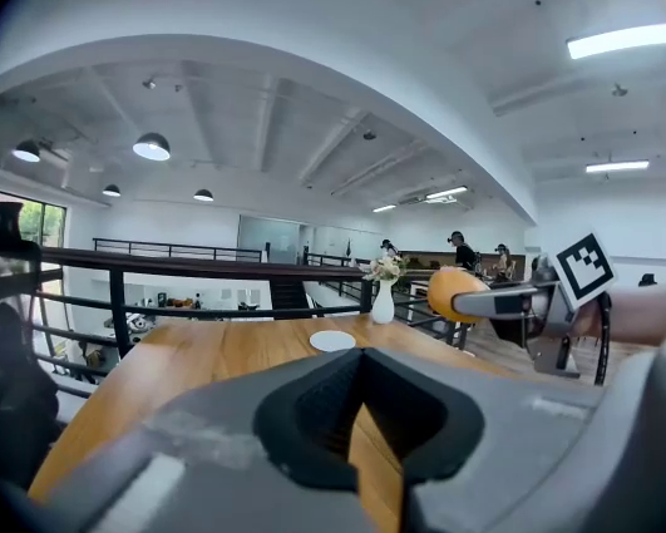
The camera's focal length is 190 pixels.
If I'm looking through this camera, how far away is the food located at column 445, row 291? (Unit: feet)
0.7 ft
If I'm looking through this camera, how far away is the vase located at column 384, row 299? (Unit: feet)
2.9 ft
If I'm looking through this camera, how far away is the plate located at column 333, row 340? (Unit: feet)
2.2 ft
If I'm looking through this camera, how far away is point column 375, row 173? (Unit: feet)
14.6 ft
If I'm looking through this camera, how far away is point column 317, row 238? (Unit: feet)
19.7 ft
